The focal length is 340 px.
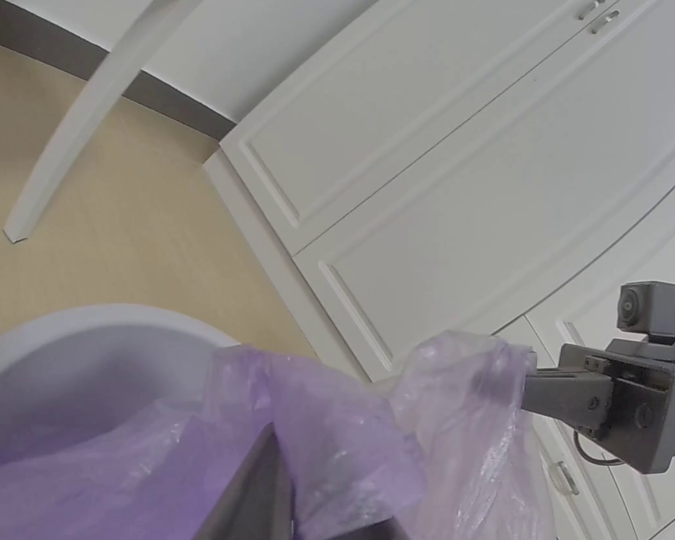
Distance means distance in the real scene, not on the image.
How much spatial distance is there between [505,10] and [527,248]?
0.557m

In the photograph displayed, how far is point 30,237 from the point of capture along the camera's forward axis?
0.319m

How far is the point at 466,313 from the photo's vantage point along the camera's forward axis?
696mm

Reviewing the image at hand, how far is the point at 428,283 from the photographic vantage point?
2.354 feet

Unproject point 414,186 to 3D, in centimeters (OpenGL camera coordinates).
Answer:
(16.9, 17.8, -71.3)

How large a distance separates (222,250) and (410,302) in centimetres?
43.1

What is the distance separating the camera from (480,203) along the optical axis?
677 mm

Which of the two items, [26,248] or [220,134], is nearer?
[26,248]

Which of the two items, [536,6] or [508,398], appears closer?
[508,398]

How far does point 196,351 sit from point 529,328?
2.236ft

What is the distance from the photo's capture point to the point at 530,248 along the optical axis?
65.2cm

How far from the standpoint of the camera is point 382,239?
0.739 m

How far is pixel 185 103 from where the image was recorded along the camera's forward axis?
2.924 feet

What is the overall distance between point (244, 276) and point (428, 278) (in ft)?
1.328

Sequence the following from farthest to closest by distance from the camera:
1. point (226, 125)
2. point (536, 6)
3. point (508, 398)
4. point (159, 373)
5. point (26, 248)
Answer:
point (226, 125)
point (536, 6)
point (26, 248)
point (159, 373)
point (508, 398)

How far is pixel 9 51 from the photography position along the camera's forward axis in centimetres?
39.4

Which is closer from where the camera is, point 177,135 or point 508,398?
point 508,398

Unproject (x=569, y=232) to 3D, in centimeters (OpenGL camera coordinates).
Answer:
(47.9, 6.9, -62.6)

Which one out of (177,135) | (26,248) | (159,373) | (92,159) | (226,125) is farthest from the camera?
(226,125)

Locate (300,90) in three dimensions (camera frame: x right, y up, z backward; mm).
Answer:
(-86, 452, -776)

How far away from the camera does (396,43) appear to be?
27.68 inches

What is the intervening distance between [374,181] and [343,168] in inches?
3.12

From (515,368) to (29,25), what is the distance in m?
0.902
